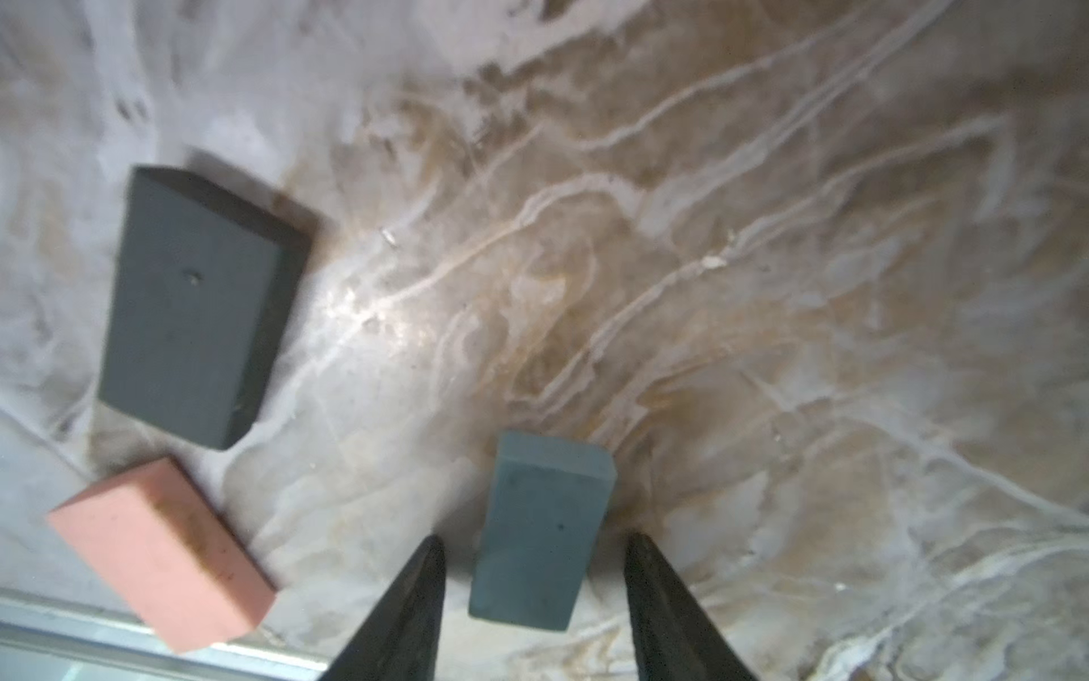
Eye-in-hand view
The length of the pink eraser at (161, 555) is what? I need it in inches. Probably 1.8in.
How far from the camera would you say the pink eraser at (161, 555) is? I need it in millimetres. About 85mm from the camera.
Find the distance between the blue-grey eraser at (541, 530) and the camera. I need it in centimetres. That's 8.1cm.
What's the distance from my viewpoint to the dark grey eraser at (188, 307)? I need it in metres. I'd estimate 0.066m.
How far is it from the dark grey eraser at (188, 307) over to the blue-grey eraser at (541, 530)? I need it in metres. About 0.077m, straight-line.
